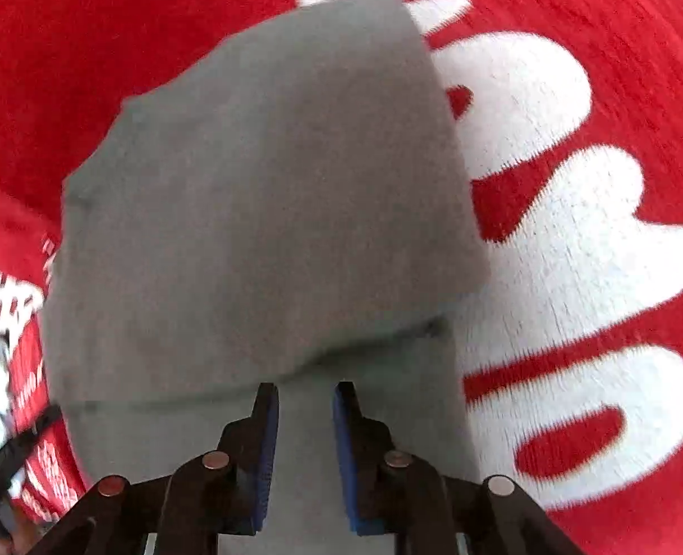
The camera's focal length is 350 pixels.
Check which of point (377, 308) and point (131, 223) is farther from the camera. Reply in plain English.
Probably point (131, 223).

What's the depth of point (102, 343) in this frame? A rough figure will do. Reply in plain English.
22 cm or so.

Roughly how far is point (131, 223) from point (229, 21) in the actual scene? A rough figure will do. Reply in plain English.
Roughly 16 cm in a straight line.

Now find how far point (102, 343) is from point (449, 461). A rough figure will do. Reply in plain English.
The distance is about 25 cm.

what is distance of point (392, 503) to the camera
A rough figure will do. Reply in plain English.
Its depth is about 7 cm.

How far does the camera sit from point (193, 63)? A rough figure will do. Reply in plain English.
The camera is 20 cm from point (193, 63).

